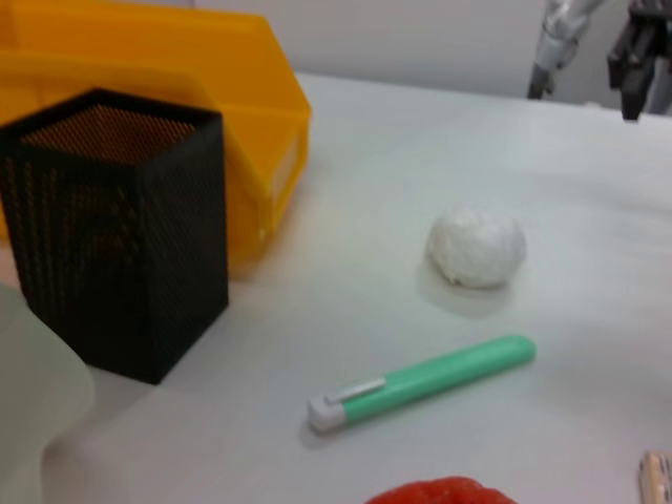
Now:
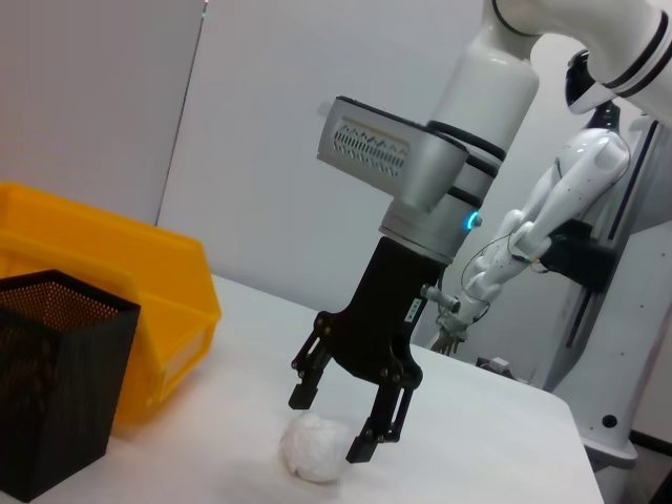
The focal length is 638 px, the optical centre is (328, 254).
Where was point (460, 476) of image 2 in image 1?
[648, 245]
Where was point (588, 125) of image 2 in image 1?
out of view
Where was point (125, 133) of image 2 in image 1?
out of view
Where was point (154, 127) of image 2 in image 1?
out of view
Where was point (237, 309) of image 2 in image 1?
[318, 105]
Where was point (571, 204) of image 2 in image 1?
out of view
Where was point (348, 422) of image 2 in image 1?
[491, 209]
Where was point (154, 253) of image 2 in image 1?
[211, 48]
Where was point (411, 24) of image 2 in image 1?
out of view
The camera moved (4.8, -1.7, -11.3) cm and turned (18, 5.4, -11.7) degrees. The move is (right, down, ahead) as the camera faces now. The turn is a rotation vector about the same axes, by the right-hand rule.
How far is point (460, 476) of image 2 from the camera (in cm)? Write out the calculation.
Match in image 1: (648, 245)
Lens distortion: small
Without the rotation = (648, 245) rotated by (-18, -5.4, 11.7) degrees = (567, 508)
Disparity in x = 567 - 460 = 107 px
Pixels from centre = 567 - 328 = 239 px
Depth = (focal length × move right - pixels from centre × move ahead) / disparity = (638 × 4.8 - 239 × (-11.3)) / 107 = (3062.4 - (-2700.7)) / 107 = 5763.1 / 107 = 53.9 cm
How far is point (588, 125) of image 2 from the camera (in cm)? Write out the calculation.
Match in image 1: out of view, so can't triangulate
Estimated depth ≈ 213.9 cm
